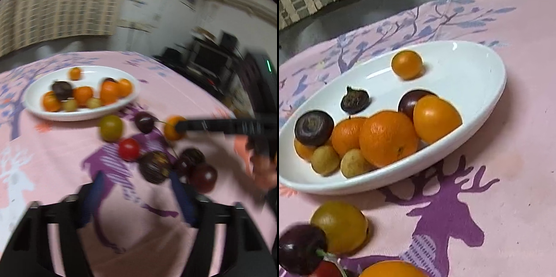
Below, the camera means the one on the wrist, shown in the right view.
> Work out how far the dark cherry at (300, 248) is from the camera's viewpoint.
About 0.131 m.
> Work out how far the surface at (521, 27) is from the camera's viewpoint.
About 0.401 m.
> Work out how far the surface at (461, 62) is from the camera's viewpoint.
About 0.336 m.
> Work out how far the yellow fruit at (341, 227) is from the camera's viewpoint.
About 0.181 m.
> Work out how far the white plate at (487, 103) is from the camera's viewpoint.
About 0.212 m.
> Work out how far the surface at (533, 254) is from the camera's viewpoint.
About 0.146 m.
